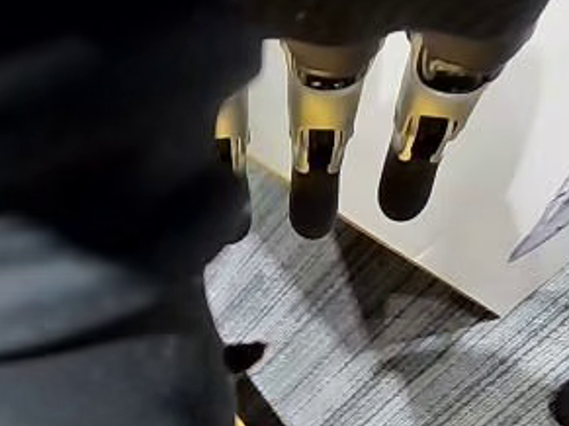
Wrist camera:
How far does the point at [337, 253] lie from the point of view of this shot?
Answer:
61.4cm.
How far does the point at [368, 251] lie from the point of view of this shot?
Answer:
60.0cm.
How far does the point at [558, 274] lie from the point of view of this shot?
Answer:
52.4cm.
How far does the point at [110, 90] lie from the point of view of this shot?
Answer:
5.1cm.
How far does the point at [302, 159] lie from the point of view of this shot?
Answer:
16.9cm.
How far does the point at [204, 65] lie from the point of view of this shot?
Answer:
5.7cm.
